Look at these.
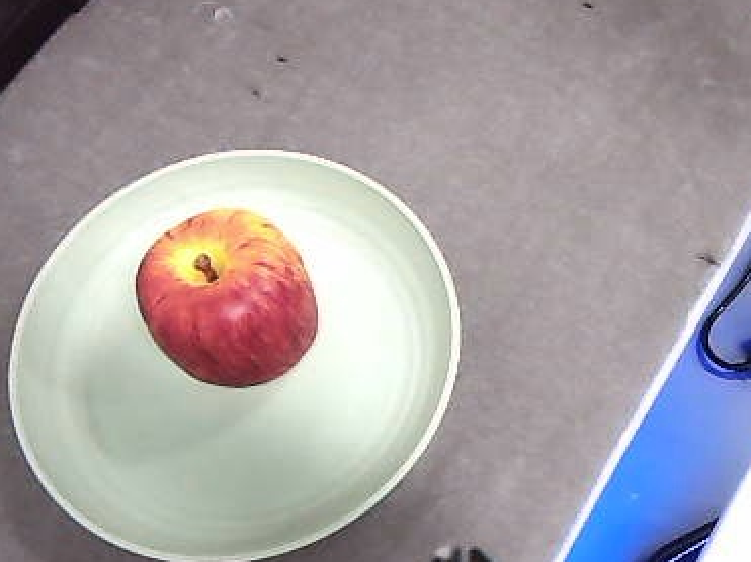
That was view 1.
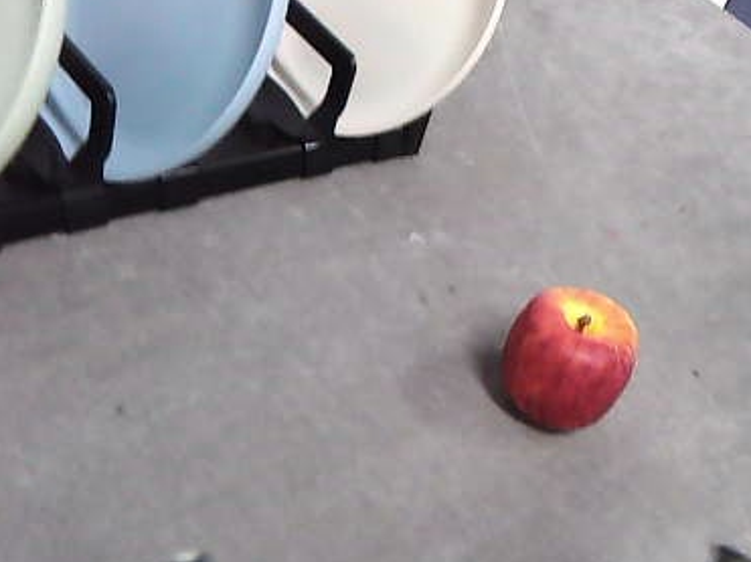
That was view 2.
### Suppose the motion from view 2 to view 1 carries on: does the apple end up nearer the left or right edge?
left

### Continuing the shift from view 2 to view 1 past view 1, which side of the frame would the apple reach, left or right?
left

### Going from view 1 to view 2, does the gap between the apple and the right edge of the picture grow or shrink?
shrink

